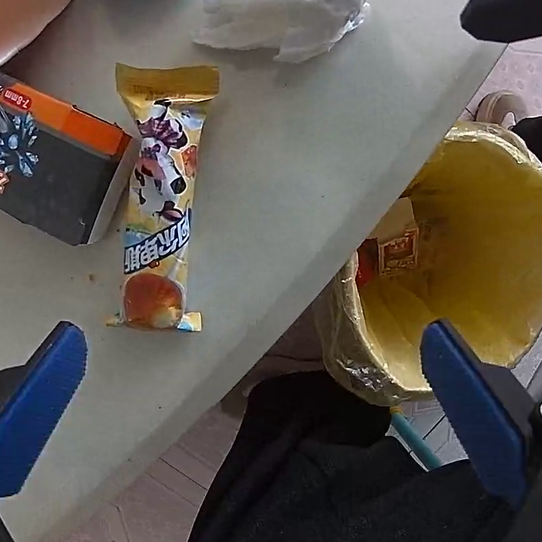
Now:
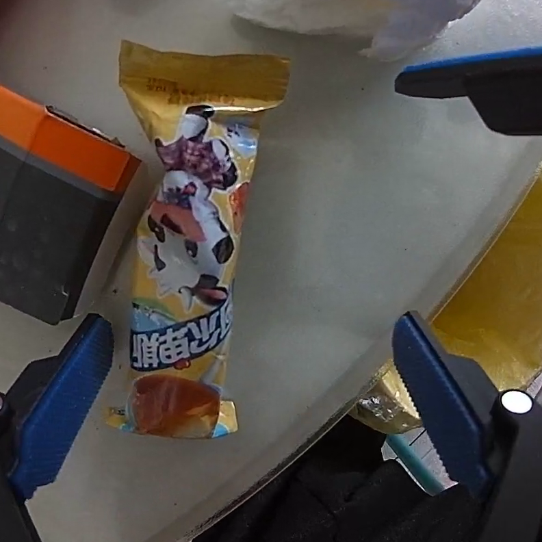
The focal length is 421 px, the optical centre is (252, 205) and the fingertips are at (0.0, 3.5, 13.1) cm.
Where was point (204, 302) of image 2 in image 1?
[167, 219]
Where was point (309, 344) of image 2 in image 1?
[256, 269]
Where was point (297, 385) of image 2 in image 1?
[248, 302]
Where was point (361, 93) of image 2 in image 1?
[282, 86]
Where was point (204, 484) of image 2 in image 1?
[179, 387]
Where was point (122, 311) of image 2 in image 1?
[121, 234]
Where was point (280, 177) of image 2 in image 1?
[225, 146]
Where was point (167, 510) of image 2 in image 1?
[152, 413]
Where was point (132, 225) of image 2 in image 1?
[127, 178]
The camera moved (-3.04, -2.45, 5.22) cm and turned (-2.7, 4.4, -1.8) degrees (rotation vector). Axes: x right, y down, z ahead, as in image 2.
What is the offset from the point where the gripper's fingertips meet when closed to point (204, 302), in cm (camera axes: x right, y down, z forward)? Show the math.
Match in image 1: (167, 219)
Lens distortion: small
Corrected for the turn = (167, 219) rotated by (2.7, -4.4, 1.8) degrees = (133, 196)
Disparity in y = 196 - 302 = -106 px
Pixels from centre = 196 - 205 = -9 px
Depth = (focal length * move down - pixels from centre * move ahead) / disparity = (421 * (-2.45) - (-9) * 5.22) / (-106) = (-1031.45 - (-46.98)) / (-106) = -984.47 / (-106) = 9.3 cm
Right of the camera = (x - centre x) * depth / focal length = (204 - 252) * 9.3 / 421 = -1.1 cm
Down from the camera = (y - centre y) * depth / focal length = (302 - 205) * 9.3 / 421 = 2.1 cm
Offset = (right, down, depth) - fingertips = (-1.1, 2.1, 9.3) - (0.0, 3.5, 13.1) = (-1.1, -1.4, -3.8) cm
Would closing now pinch that exact spot? no
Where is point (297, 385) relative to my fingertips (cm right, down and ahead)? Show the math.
Match in image 1: (248, 302)
Lens distortion: too large to triangulate
Depth by eye ≈ 12.3 cm
Right of the camera ≈ 1.4 cm
Down from the camera ≈ 5.6 cm
Offset = (right, down, depth) - fingertips = (1.4, 5.6, 12.3) - (0.0, 3.5, 13.1) = (1.4, 2.1, -0.8) cm
Would closing now pinch that exact spot? no
